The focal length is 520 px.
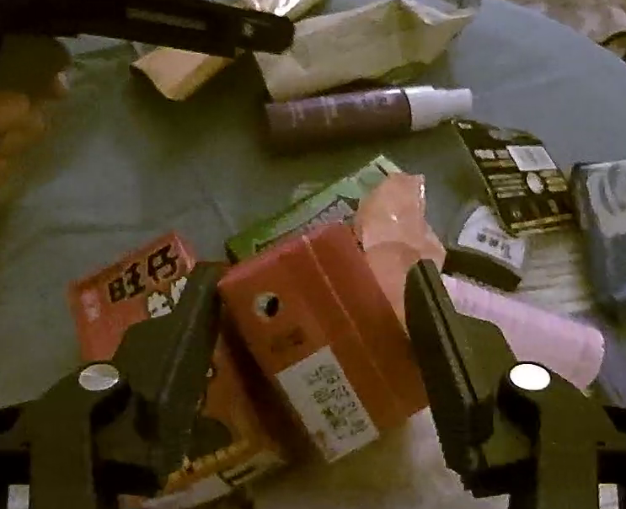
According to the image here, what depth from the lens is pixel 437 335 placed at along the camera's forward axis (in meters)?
0.092

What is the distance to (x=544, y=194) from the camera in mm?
231

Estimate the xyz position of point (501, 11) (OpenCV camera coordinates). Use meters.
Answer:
(0.130, -0.160, 0.309)

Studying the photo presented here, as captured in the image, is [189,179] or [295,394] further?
[189,179]

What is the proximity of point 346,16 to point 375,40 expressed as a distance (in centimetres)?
2.0

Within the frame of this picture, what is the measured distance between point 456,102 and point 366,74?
0.160 ft

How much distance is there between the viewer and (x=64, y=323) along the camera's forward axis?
203mm

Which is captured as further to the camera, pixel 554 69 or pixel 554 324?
pixel 554 69

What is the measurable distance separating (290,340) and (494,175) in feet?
0.503

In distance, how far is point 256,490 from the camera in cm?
15.0

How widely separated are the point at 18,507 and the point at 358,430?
146mm

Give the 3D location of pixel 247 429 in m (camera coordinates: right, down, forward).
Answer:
(-0.018, 0.049, 0.139)

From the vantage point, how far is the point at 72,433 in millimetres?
67

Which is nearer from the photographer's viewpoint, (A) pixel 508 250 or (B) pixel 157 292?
(B) pixel 157 292

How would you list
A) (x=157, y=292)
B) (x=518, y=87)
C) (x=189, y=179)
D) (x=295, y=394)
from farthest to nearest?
1. (x=518, y=87)
2. (x=189, y=179)
3. (x=157, y=292)
4. (x=295, y=394)

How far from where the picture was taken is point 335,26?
9.95 inches

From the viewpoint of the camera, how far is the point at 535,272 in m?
0.222

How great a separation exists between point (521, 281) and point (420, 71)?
134mm

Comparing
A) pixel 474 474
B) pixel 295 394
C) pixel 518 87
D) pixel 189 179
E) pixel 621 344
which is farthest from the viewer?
pixel 518 87

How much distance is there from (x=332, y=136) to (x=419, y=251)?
0.104 m

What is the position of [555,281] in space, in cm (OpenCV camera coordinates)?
(11.0, 1.6, 22.0)

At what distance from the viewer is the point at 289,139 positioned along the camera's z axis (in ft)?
0.784

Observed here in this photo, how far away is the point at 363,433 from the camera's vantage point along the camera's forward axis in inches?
4.50
